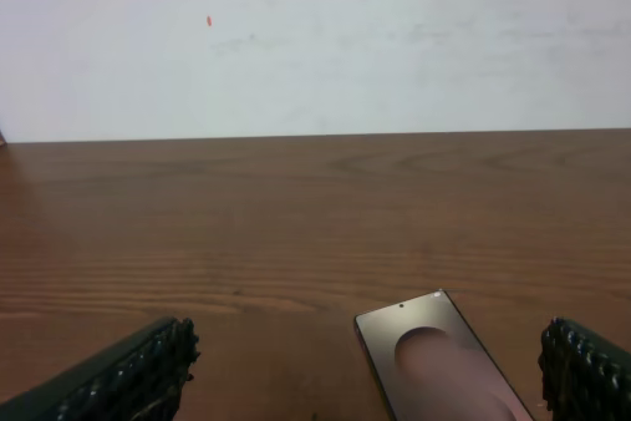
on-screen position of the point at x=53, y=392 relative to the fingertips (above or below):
below
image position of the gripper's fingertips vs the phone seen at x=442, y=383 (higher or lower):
higher
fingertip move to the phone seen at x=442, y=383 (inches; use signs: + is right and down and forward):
[2, 6, 4]
